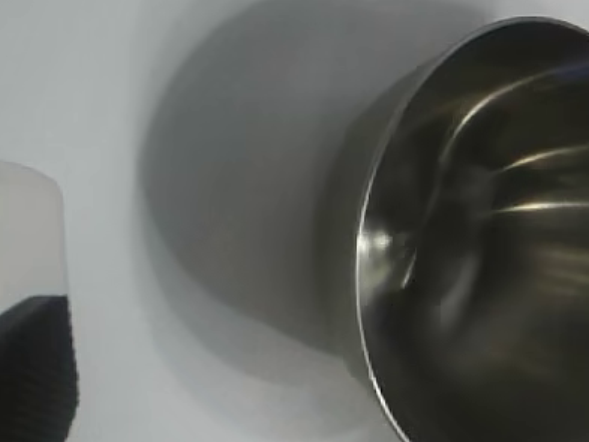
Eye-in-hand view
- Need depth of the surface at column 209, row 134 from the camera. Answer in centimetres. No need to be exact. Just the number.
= 38
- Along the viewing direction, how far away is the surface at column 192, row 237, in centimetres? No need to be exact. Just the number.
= 38
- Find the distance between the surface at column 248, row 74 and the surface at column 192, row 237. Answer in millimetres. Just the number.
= 87
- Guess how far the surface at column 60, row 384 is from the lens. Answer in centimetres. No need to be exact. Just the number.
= 12
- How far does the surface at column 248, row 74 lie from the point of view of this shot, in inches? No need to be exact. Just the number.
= 15
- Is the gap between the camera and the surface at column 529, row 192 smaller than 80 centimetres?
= yes
